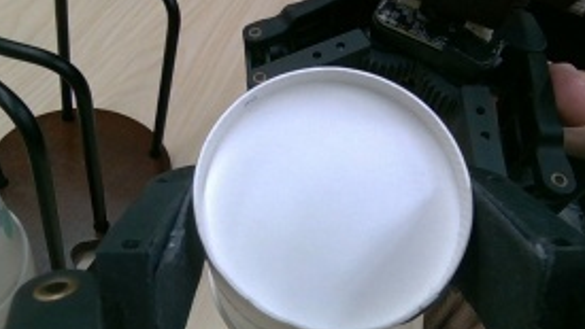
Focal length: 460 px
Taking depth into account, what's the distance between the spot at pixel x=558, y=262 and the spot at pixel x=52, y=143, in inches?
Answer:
11.5 in
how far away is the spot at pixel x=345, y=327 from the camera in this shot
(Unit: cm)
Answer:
7.7 cm
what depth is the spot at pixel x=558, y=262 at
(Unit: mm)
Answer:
68 mm
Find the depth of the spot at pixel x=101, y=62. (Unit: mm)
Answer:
364 mm
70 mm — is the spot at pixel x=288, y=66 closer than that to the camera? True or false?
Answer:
false
